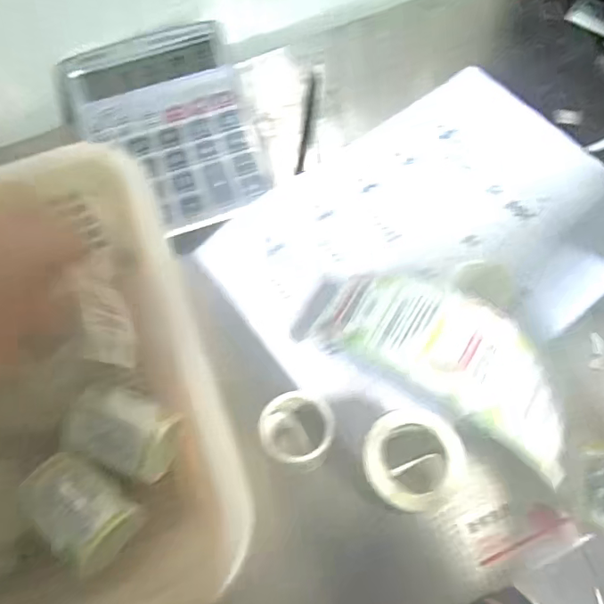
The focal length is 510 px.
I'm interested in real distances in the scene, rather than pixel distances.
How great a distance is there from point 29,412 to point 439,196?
1.029ft

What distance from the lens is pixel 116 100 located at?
407mm

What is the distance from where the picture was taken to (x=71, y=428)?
0.951ft

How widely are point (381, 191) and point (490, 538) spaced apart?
0.247 meters

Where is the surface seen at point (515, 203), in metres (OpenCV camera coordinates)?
(0.161, -0.074, 0.385)

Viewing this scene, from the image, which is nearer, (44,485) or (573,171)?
(44,485)

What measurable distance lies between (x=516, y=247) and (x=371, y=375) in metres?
0.146

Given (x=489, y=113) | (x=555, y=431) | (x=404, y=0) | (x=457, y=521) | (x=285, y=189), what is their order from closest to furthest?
(x=555, y=431) < (x=457, y=521) < (x=285, y=189) < (x=489, y=113) < (x=404, y=0)

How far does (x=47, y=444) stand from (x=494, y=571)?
0.859ft

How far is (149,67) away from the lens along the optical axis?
0.415m

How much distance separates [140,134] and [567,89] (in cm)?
37.2

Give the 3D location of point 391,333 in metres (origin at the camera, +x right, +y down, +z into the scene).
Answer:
(0.048, 0.017, 0.271)

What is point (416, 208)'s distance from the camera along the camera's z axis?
388 mm

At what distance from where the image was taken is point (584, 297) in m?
0.351

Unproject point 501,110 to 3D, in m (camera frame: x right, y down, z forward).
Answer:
(0.166, -0.159, 0.426)

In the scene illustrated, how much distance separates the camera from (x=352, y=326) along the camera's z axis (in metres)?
0.287

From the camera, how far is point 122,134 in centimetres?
39.9

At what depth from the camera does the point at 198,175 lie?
1.269 ft

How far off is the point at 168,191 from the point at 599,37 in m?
0.405

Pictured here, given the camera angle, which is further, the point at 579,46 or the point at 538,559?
the point at 579,46

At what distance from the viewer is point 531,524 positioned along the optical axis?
298 mm

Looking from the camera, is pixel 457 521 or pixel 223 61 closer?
pixel 457 521

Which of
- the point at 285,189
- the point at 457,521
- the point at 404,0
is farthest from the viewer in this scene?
the point at 404,0
